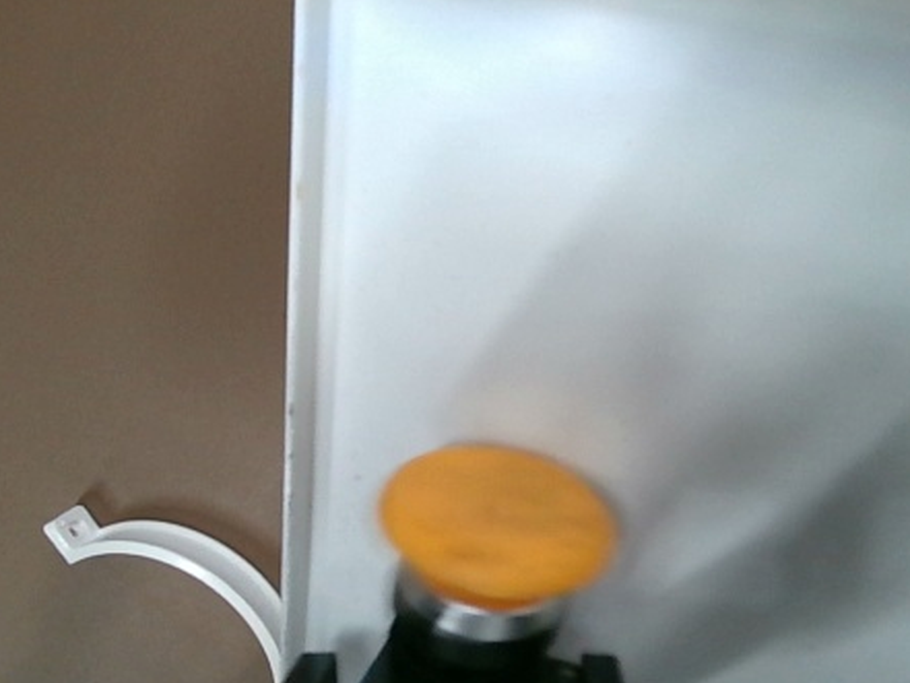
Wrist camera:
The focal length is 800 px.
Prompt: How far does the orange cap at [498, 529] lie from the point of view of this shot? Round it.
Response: I'd say 15 centimetres.

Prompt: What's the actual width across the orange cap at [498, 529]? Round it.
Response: 4 centimetres or so.

